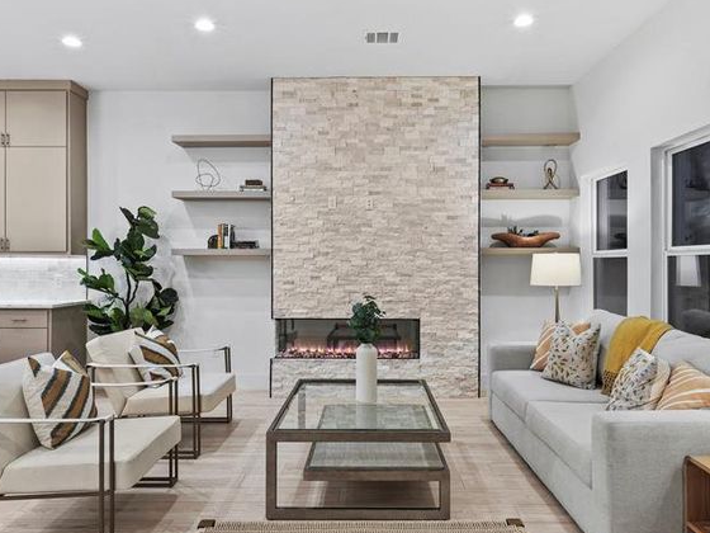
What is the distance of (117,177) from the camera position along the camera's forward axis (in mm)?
6078

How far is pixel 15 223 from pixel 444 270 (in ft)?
13.2

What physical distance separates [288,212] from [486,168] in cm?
201

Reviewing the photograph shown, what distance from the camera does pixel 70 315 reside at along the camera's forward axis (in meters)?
5.83

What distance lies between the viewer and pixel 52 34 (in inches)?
180

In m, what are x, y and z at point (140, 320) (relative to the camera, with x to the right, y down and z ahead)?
(-1.97, 0.50, 5.63)

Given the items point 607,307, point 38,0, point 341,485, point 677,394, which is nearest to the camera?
point 677,394

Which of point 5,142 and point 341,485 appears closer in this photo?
point 341,485

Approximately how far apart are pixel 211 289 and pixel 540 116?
3686 millimetres

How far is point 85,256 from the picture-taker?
604 centimetres

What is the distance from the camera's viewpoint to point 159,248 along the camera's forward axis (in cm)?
608

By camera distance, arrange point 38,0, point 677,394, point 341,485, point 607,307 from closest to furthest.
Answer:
point 677,394
point 341,485
point 38,0
point 607,307

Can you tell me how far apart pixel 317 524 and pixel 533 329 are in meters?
4.49

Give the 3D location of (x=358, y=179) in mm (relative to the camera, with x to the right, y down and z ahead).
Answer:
(33, -799, 5566)

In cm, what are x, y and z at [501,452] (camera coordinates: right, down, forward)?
(95, 120, 389)

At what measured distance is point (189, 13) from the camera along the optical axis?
4.15 metres

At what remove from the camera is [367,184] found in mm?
5561

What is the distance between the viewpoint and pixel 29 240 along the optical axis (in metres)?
5.76

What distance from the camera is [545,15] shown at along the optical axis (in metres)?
4.14

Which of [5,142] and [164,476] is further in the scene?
[5,142]

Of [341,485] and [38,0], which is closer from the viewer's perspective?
[341,485]

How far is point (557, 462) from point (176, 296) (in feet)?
13.5

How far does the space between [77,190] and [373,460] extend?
14.1 ft
